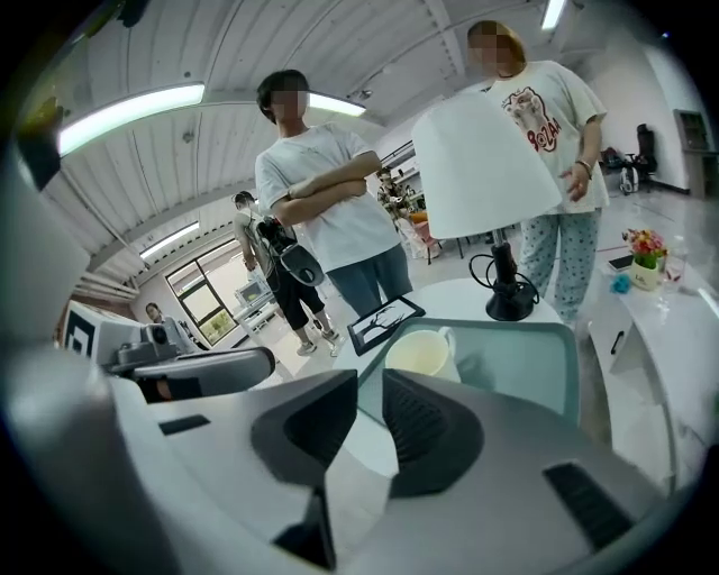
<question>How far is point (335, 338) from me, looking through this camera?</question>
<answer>~189 centimeters.</answer>
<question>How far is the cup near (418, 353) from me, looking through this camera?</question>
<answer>~22 centimeters.</answer>
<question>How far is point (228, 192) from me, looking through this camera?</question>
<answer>~236 centimeters.</answer>
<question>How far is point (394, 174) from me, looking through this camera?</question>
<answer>~357 centimeters.</answer>
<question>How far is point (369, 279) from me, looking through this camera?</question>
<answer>~70 centimeters.</answer>
